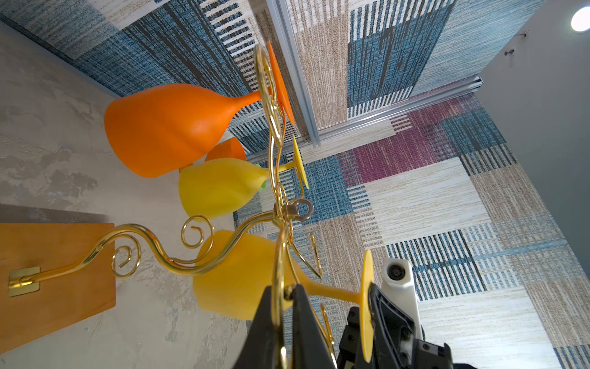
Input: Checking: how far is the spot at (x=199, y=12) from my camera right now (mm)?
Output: Approximately 364 mm
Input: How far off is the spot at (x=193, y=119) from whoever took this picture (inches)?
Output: Approximately 8.4 in
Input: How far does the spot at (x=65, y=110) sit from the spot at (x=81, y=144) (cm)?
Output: Approximately 5.3 cm
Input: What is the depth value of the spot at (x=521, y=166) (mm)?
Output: Approximately 615 mm
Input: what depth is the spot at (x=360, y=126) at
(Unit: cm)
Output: Approximately 78.1 cm
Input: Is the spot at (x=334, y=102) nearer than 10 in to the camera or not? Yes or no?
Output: No
